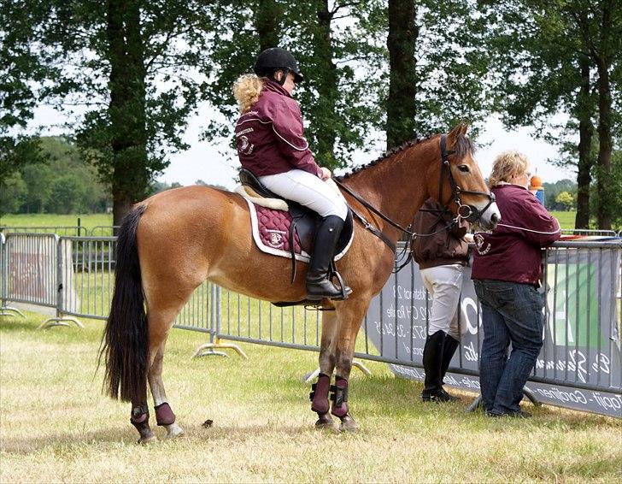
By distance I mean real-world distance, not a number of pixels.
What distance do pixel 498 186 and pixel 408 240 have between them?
3.30 feet

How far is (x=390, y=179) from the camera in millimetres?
7074

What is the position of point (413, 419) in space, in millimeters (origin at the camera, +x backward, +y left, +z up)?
(-6941, -842, -1462)

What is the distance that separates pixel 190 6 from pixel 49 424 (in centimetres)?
2098

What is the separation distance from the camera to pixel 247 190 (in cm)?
627

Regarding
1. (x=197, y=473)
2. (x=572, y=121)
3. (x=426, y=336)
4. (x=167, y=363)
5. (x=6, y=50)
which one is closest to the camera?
(x=197, y=473)

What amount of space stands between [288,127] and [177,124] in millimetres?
20413

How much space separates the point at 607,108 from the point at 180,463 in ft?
84.3

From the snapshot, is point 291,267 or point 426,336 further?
point 426,336

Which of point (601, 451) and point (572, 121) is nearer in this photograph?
point (601, 451)

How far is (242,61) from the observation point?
965 inches

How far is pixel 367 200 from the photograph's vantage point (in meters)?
6.97

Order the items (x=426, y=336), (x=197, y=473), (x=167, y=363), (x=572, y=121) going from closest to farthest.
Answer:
(x=197, y=473) → (x=426, y=336) → (x=167, y=363) → (x=572, y=121)

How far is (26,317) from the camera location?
15.9m

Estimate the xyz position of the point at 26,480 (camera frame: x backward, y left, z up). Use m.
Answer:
(-5.20, 1.76, -1.47)

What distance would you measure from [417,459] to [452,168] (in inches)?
96.5

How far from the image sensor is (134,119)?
25.0 m

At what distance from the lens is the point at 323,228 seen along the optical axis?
20.5 ft

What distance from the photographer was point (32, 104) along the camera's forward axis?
26406 millimetres

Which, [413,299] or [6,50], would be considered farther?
[6,50]

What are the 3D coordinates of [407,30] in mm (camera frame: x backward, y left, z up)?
(-23141, -2666, 5813)

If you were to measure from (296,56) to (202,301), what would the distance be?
1414cm

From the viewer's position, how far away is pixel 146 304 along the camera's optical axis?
19.9ft
